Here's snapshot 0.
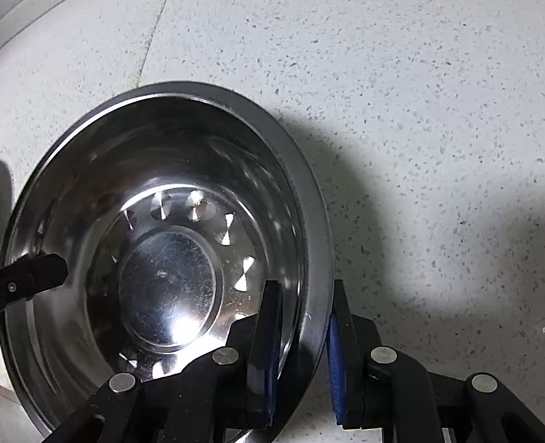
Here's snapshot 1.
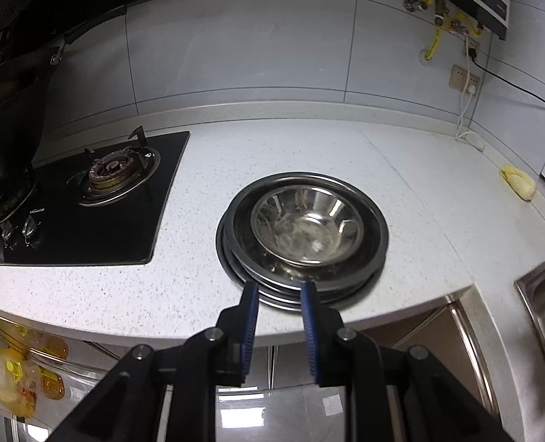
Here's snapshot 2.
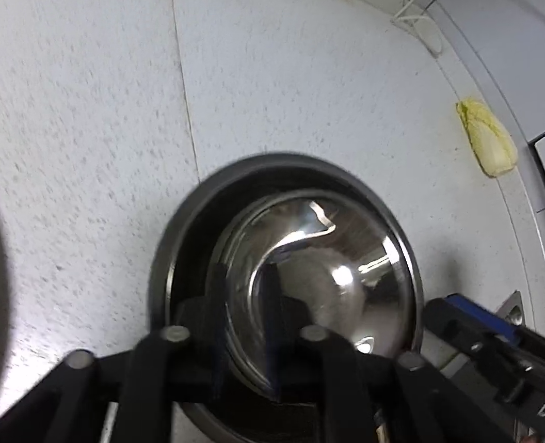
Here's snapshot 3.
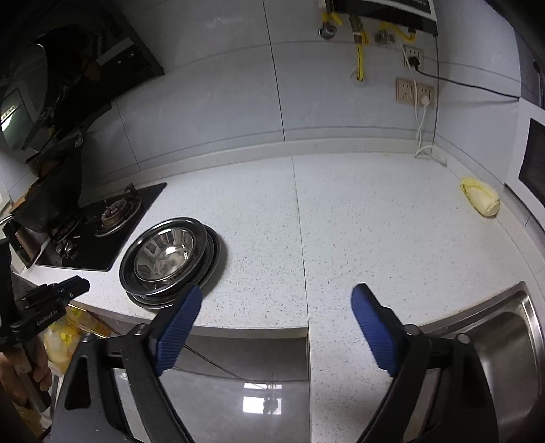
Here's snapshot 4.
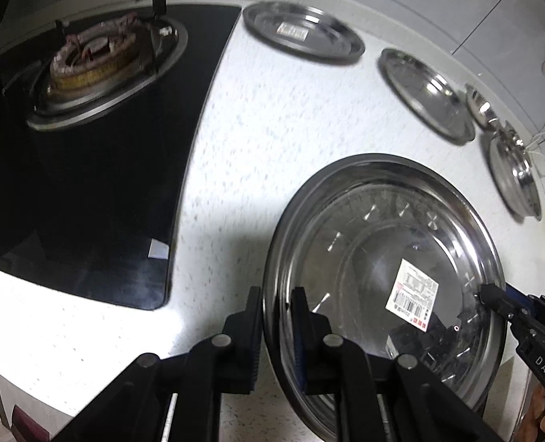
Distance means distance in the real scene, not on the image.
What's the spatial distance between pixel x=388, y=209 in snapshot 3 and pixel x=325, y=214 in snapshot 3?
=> around 14.0 cm
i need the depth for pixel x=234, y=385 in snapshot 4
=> around 6.6 cm
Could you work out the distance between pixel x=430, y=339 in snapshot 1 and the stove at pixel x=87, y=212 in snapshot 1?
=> around 66.8 cm
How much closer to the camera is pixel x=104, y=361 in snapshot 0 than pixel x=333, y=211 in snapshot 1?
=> 14.8 cm
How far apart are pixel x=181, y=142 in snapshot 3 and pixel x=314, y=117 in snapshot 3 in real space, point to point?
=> around 45.8 cm
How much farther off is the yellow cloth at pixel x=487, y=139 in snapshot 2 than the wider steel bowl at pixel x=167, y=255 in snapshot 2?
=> around 29.4 cm
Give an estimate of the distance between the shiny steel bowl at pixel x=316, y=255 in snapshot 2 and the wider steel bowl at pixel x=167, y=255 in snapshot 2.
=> around 10.6 cm
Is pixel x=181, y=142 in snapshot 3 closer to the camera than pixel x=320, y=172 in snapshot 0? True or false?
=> false
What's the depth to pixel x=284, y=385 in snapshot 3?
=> around 76.8 cm
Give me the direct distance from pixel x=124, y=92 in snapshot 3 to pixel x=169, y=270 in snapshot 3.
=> around 60.6 cm
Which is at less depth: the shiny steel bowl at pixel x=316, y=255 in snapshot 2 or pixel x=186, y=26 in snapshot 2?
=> the shiny steel bowl at pixel x=316, y=255 in snapshot 2
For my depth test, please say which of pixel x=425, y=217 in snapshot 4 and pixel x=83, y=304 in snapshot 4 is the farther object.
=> pixel x=425, y=217 in snapshot 4
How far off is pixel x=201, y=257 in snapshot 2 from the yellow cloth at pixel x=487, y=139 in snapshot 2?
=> around 50.6 cm
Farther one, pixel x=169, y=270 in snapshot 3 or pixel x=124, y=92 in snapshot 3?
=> pixel x=124, y=92 in snapshot 3
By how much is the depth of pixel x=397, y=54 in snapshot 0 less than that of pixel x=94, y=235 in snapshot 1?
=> 12.3 cm
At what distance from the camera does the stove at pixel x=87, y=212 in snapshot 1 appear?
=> around 33.6 cm
